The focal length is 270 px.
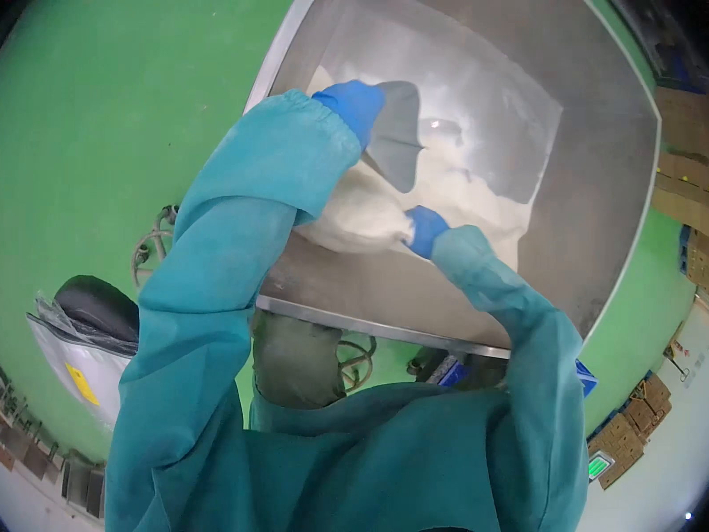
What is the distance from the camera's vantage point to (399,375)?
40.32 inches

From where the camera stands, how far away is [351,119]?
23.4 centimetres

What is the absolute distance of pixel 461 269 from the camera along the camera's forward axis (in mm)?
393

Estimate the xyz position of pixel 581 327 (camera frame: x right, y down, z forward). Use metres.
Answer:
(0.537, 0.135, 0.463)

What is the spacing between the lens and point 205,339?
19.8 cm

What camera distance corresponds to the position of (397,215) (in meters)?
0.440

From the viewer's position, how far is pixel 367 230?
39.5cm

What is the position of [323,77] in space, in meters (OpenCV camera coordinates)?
(-0.065, -0.432, 0.512)

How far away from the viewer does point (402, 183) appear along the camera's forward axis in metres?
0.350

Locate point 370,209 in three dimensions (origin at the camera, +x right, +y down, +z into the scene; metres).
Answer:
(0.025, -0.086, 0.410)

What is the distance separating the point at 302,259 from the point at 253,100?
0.263m

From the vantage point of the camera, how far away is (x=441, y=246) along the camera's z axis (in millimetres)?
404

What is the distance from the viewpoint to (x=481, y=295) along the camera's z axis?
0.385 metres
